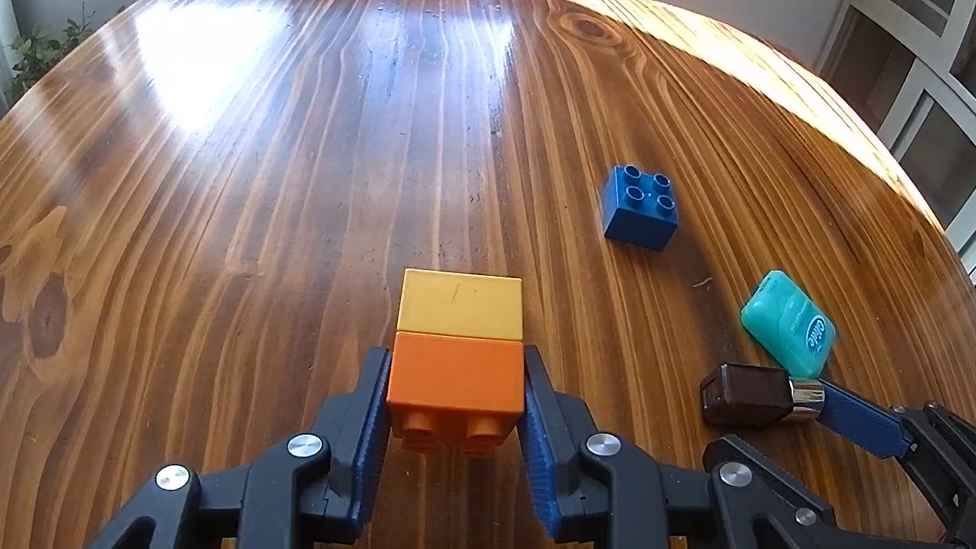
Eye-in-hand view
Query: narrower than 0.041 m, the orange-yellow block? (Y/N)
Result: Y.
Query: Distance between the blue brick @ 640,212 and the teal box @ 778,315 please
[meters]
Result: 0.081 m.
Query: Which object lies further away from the lens, the orange-yellow block or the teal box?
Result: The teal box.
